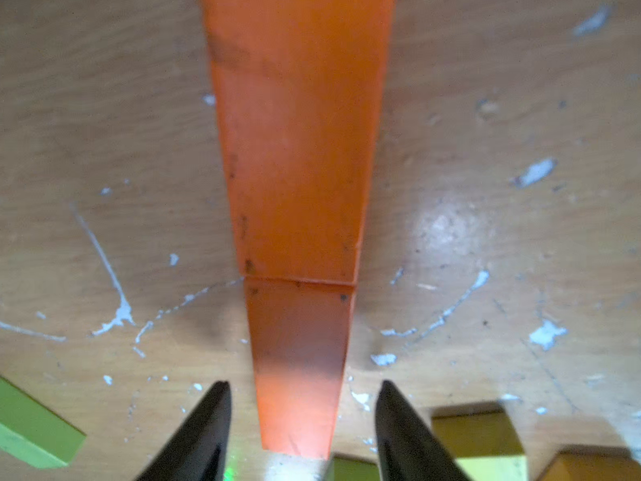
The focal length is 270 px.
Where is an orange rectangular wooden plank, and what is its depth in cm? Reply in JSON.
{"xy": [298, 313], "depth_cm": 7.7}
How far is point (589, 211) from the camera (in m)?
0.064
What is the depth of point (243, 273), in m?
0.073
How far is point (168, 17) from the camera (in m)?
0.053
